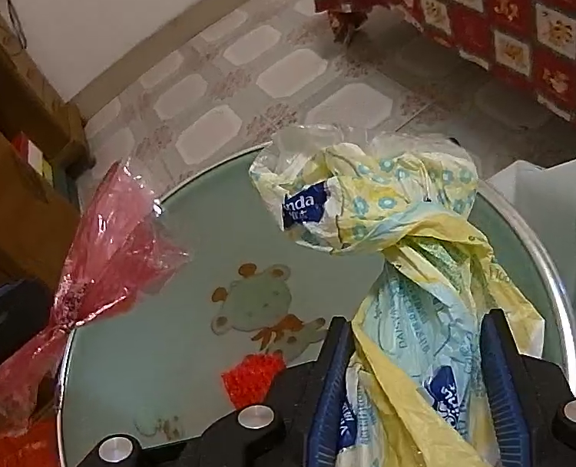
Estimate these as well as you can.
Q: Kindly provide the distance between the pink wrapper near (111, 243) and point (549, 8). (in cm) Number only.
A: 65.4
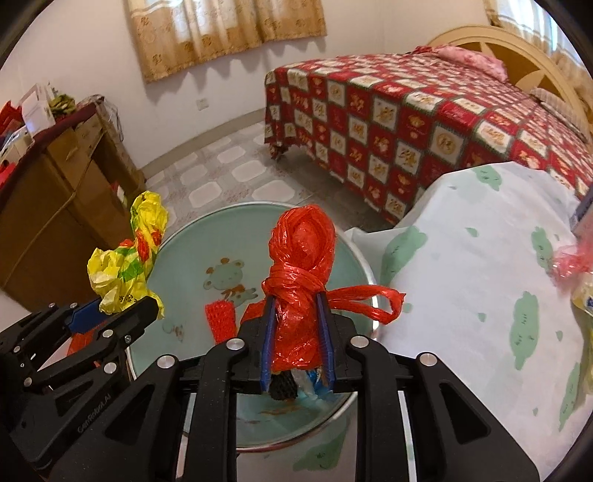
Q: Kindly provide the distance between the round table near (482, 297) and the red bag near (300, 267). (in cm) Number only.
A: 14.0
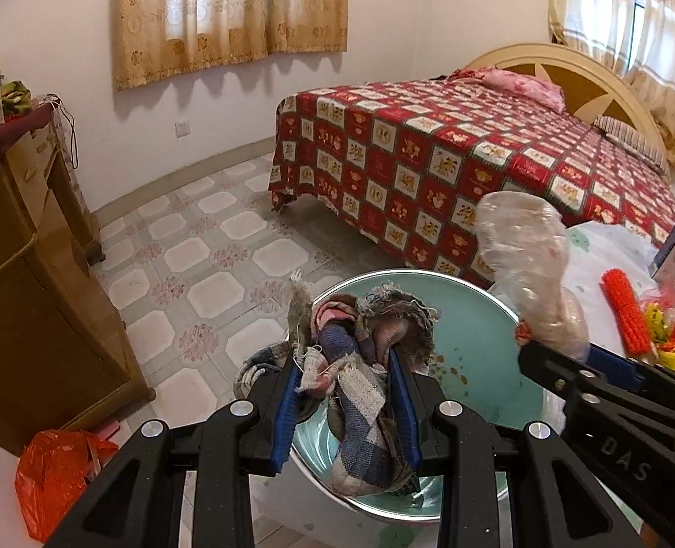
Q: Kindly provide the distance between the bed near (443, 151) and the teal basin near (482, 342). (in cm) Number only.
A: 52.9
